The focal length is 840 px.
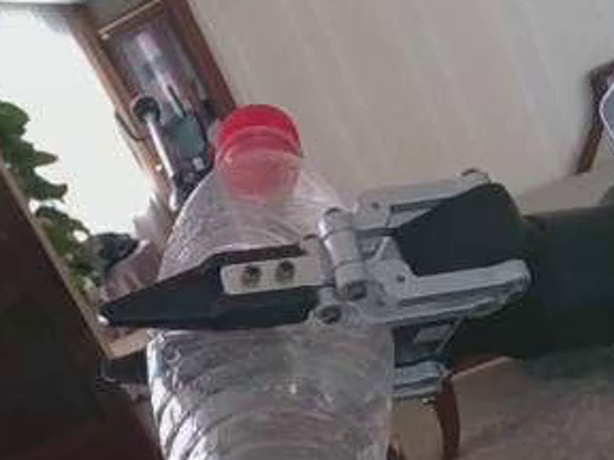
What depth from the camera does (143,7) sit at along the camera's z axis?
498.4 cm

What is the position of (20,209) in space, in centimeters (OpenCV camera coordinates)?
(-93.8, -6.8, 270.6)

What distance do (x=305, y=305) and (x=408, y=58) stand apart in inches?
87.97

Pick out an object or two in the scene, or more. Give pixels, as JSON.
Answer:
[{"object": "bottle", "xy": [267, 409]}]

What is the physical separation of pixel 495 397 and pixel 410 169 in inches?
27.21

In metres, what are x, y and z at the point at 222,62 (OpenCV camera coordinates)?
(-0.243, -0.466, 2.442)

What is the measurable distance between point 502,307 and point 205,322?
9.6 centimetres

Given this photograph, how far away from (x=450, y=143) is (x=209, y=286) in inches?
89.02

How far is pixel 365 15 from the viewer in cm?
237.6

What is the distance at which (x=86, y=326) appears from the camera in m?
2.78

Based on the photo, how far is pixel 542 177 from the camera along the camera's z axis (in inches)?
96.12

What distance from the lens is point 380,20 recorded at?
2.37 metres

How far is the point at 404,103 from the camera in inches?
95.40

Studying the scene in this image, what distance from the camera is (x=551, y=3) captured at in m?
2.32

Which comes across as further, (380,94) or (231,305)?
(380,94)

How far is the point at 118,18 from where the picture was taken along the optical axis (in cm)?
501.3
